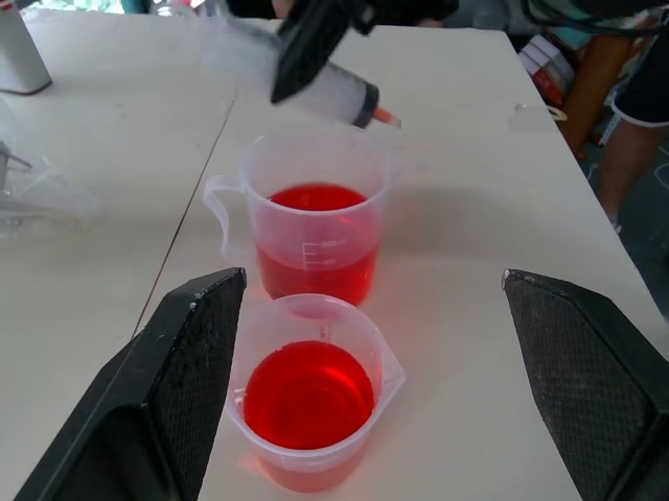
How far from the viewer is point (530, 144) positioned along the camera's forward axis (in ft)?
1.467

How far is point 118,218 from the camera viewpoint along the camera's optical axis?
34.8cm

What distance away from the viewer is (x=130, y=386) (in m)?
0.058

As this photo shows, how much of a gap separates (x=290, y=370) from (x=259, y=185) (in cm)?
12.1

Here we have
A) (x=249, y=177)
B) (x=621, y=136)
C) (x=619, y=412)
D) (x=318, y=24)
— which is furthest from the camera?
(x=621, y=136)

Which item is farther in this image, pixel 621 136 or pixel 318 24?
pixel 621 136

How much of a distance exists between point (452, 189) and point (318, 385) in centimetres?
23.6

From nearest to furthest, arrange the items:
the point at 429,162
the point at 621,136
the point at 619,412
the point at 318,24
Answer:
the point at 619,412, the point at 318,24, the point at 429,162, the point at 621,136

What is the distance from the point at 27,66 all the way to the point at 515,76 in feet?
1.977

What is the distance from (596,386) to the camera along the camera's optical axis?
0.219ft

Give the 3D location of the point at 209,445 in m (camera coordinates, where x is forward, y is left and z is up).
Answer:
(0.074, 0.023, -0.035)

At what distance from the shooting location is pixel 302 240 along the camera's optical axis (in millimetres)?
240

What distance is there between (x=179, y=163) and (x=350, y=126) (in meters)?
0.206

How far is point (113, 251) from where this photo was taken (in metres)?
0.326

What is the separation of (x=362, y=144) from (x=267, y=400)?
17.0 cm

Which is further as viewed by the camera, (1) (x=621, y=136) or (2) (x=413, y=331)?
(1) (x=621, y=136)

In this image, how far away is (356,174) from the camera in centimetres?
28.9

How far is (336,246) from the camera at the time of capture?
0.247 metres

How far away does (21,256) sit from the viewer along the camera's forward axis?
319 mm

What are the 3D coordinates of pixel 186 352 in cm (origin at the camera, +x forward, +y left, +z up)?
(6.7, 2.4, -1.6)

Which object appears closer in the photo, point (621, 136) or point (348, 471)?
point (348, 471)

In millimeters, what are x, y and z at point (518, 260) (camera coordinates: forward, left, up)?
(335, -149, -6)

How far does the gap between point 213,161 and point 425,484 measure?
331 millimetres
